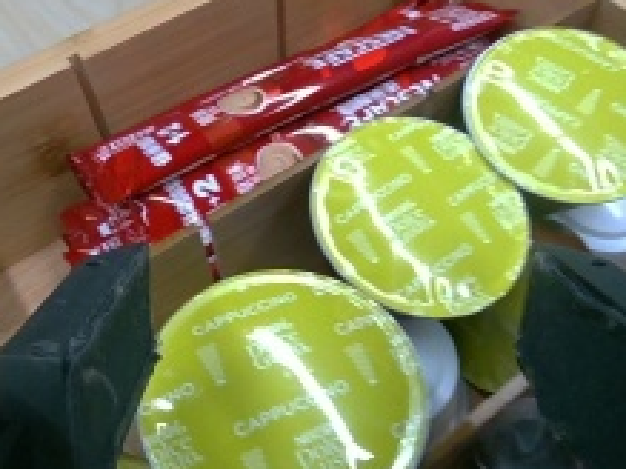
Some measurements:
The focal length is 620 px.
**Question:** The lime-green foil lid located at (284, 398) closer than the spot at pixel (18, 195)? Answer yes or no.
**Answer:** yes

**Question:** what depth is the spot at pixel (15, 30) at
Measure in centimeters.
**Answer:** 29 centimeters

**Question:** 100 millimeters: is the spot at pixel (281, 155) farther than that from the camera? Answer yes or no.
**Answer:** yes

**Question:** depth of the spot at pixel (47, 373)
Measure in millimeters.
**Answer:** 64 millimeters

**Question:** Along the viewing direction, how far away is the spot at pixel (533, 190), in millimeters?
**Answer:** 154 millimeters

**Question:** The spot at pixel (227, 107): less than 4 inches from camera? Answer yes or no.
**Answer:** no

